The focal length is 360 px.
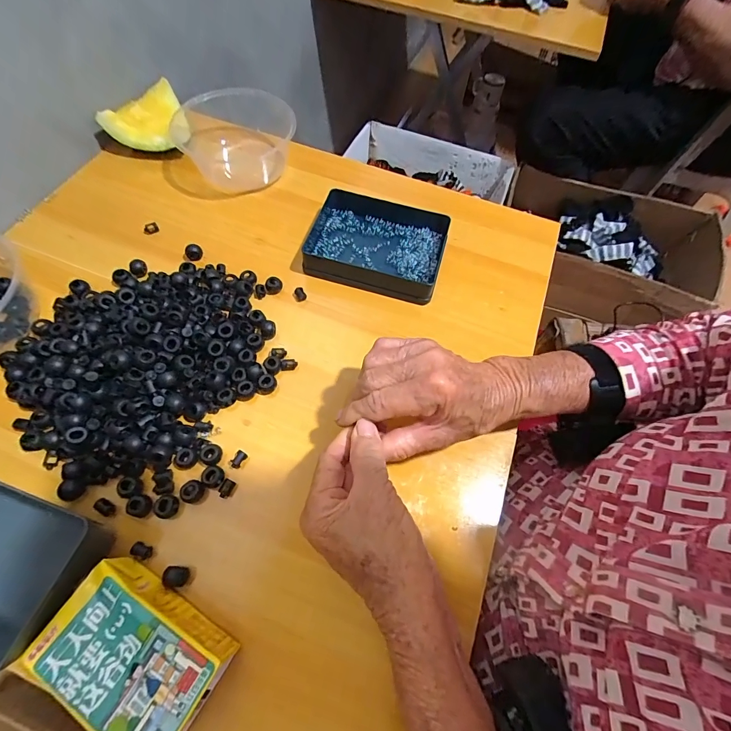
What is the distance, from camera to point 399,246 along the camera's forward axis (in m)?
0.42

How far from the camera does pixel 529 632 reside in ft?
0.82

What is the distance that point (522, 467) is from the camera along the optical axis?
1.192ft

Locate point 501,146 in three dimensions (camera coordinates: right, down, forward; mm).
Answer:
(470, -759, 1257)

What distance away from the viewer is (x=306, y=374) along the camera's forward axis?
355mm

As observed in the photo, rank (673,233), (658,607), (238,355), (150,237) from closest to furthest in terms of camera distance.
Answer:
1. (658,607)
2. (238,355)
3. (150,237)
4. (673,233)

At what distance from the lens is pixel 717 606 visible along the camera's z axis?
0.17 m

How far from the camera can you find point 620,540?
220 mm

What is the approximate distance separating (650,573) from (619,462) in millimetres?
80

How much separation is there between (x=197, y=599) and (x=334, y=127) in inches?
69.18

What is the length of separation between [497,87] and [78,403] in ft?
4.37

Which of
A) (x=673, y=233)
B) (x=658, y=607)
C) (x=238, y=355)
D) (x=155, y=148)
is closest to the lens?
(x=658, y=607)

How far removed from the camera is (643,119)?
753mm

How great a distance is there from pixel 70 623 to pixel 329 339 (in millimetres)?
282

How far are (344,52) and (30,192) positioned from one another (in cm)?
112.0

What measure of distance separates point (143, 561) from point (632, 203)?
1122 mm

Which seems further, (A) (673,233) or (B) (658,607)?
(A) (673,233)

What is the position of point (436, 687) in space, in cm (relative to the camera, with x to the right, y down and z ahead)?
(3.6, 16.4, 18.5)

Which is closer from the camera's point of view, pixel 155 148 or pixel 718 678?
pixel 718 678

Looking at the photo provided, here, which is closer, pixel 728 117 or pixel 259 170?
pixel 259 170

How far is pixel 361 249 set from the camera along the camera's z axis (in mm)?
423

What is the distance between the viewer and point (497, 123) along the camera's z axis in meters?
1.17

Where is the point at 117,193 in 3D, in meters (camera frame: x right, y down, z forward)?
(-0.308, -0.214, 0.451)
